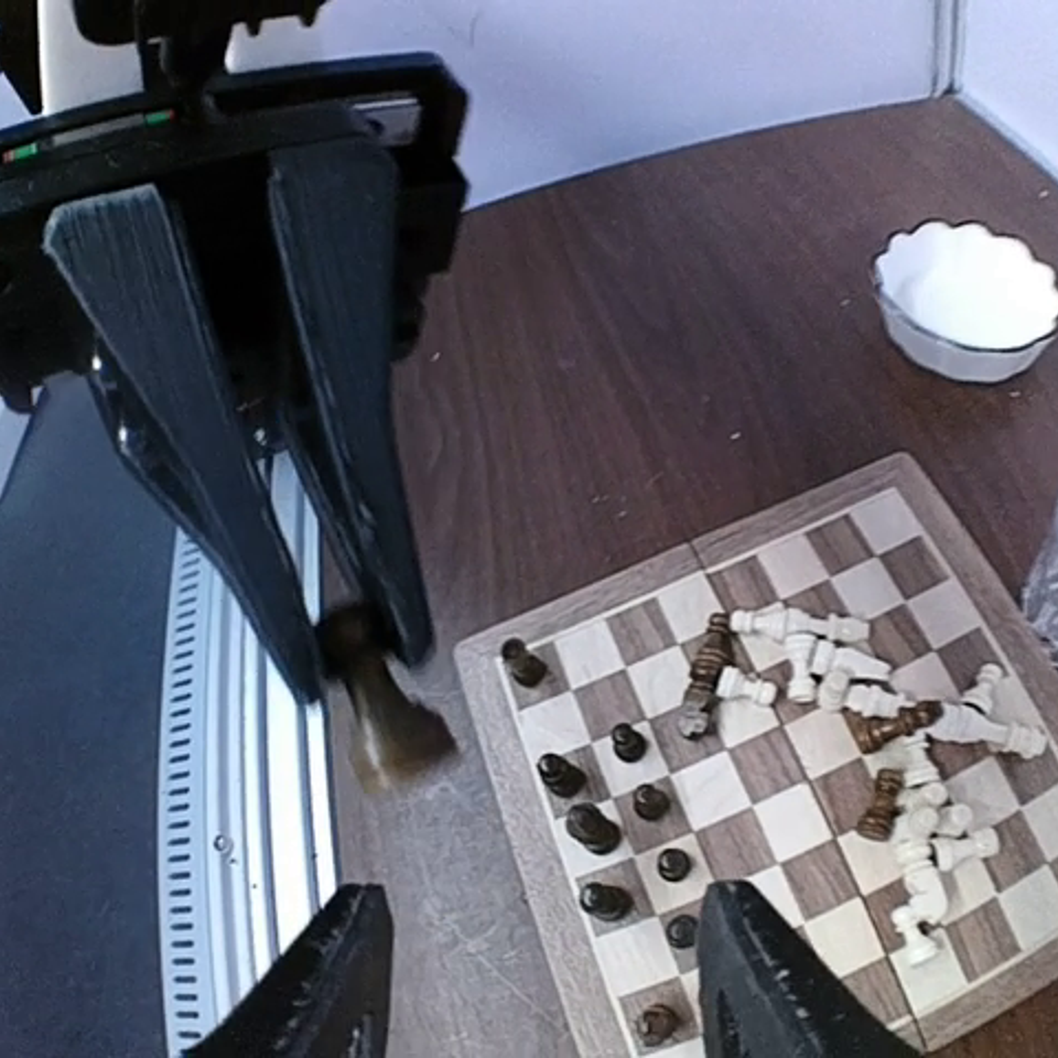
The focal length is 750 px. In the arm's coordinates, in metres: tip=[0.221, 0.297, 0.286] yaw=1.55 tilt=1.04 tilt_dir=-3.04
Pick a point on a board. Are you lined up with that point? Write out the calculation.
Board: at (770, 792)
Going straight down, the gripper lands at: (666, 962)
Offset right in the picture ≈ 0.054 m
Offset up in the picture ≈ 0.075 m
Picture right, in the arm's axes = (cos(yaw), sin(yaw)) = (cos(1.55), sin(1.55)) = (0.021, 1.000)
Picture up, in the arm's axes = (-sin(yaw), cos(yaw)) = (-1.000, 0.021)
Move = offset right × picture right + offset up × picture up = 0.054 × (0.021, 1.000) + 0.075 × (-1.000, 0.021) = (-0.074, 0.056) m
Target = tip + move = (0.221, 0.297) + (-0.074, 0.056) = (0.147, 0.353) m
Length of the move = √((-0.074)² + 0.056²) = 0.093 m
Lined up (within 0.02 m)? 0.093 ≥ 0.02, so no
